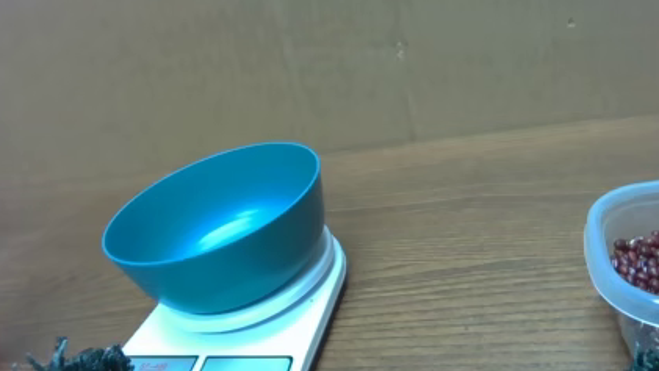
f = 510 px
closer one? the surface at (614, 368) / the surface at (348, 77)
Answer in JSON. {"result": "surface at (614, 368)"}
I need the depth offset of the surface at (77, 237) relative to the surface at (553, 168), please. Use cm. Answer in JSON. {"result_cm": 17.7}
Estimate the distance from the camera to the surface at (79, 47). Use cm. Answer in JSON. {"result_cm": 72.6}
